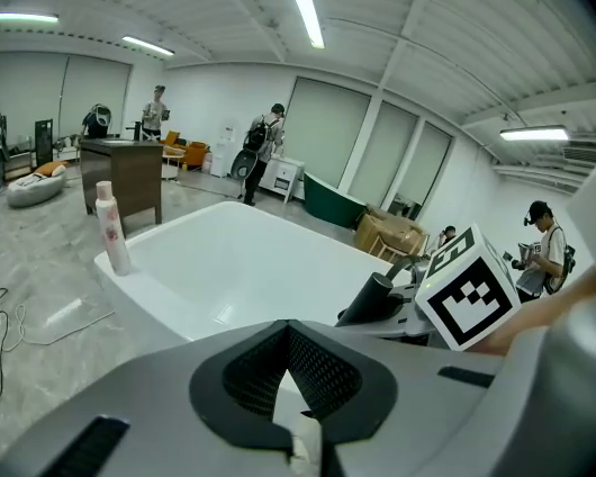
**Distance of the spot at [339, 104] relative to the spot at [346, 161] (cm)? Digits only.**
120

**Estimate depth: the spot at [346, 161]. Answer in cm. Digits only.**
330

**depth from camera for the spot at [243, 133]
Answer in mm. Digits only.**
3372

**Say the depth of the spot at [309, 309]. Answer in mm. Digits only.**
986

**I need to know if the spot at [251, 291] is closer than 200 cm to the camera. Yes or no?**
Yes.

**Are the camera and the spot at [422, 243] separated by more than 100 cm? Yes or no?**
Yes.

